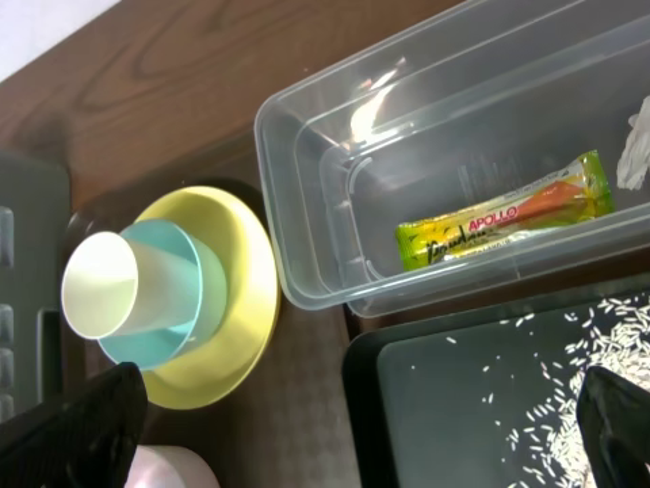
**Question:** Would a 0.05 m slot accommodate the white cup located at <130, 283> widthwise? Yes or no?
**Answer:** No.

